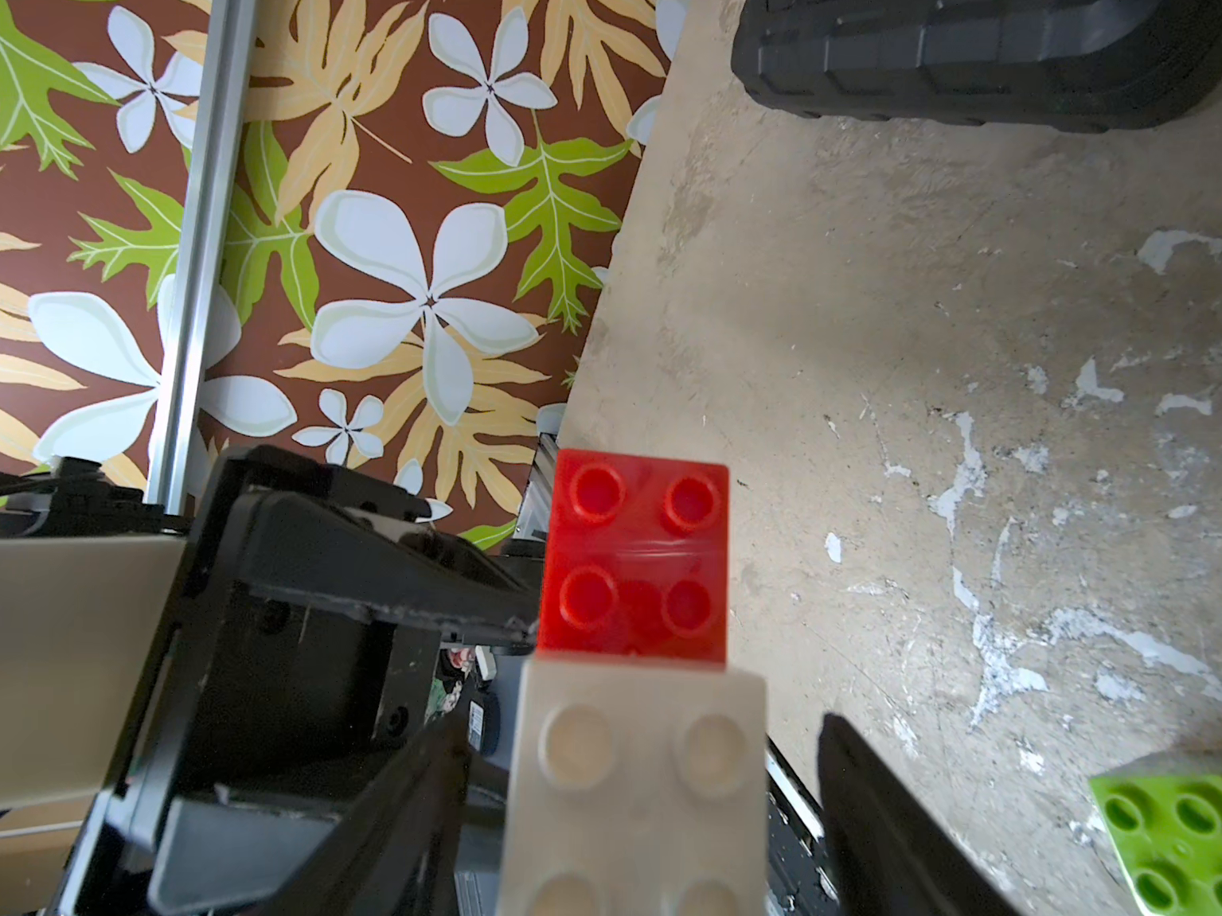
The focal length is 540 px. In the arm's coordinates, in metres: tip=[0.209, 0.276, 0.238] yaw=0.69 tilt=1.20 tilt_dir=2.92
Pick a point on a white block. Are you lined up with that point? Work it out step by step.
White block: at (637, 793)
Going straight down, the gripper lands at: (1127, 707)
Gap right in the picture ≈ 0.028 m (measured in the arm's xy plane; from this camera angle, the point appears left of the landing spot)
Gap up in the picture ≈ 0.000 m
Picture right, in the arm's axes = (cos(yaw), sin(yaw)) = (cos(0.69), sin(0.69)) = (0.771, 0.637)
Picture up, in the arm's axes = (-sin(yaw), cos(yaw)) = (-0.637, 0.771)
Move = gap right × picture right + gap up × picture up = 0.028 × (0.771, 0.637) + 0.000 × (-0.637, 0.771) = (0.022, 0.018) m
Goal = tip + move = (0.209, 0.276) + (0.022, 0.018) = (0.231, 0.294) m
Distance to move = √(0.022² + 0.018²) = 0.028 m
Lined up (within 0.02 m)? 0.028 ≥ 0.02, so no
